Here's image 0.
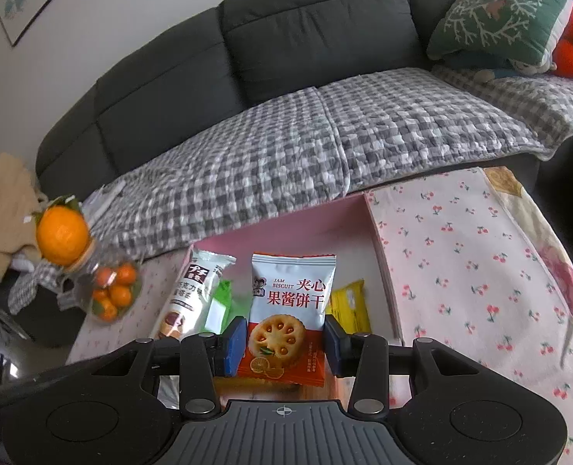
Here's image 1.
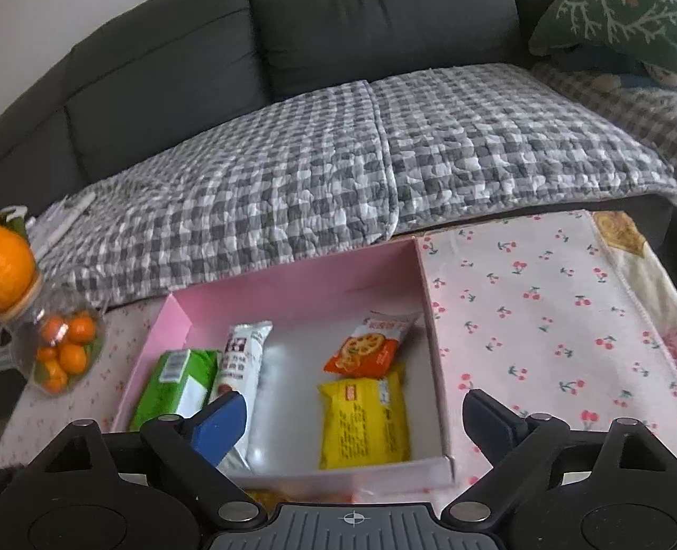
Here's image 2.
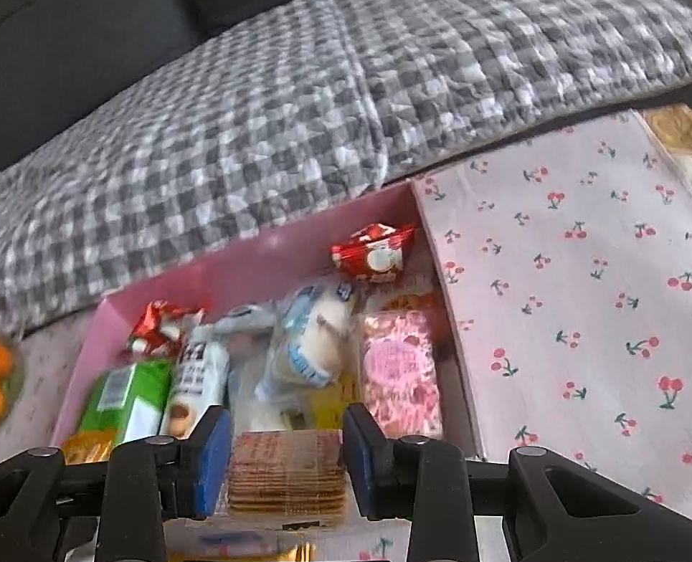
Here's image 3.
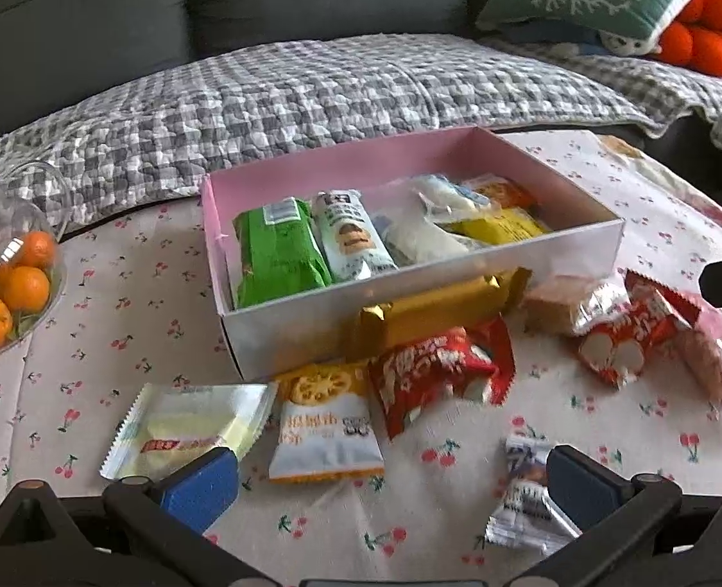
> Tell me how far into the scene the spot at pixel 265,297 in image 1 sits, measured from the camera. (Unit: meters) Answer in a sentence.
Measured from the camera, the spot at pixel 265,297 in image 1 is 0.373 meters away.
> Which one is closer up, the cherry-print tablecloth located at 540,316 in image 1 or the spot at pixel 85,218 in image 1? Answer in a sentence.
Of the cherry-print tablecloth located at 540,316 in image 1 and the spot at pixel 85,218 in image 1, the one in front from the camera's view is the cherry-print tablecloth located at 540,316 in image 1.
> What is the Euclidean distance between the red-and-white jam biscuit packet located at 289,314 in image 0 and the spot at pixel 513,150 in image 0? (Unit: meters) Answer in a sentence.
The straight-line distance between the red-and-white jam biscuit packet located at 289,314 in image 0 and the spot at pixel 513,150 in image 0 is 0.410 meters.
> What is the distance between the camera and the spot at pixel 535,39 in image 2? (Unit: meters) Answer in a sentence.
Measured from the camera, the spot at pixel 535,39 in image 2 is 0.376 meters away.
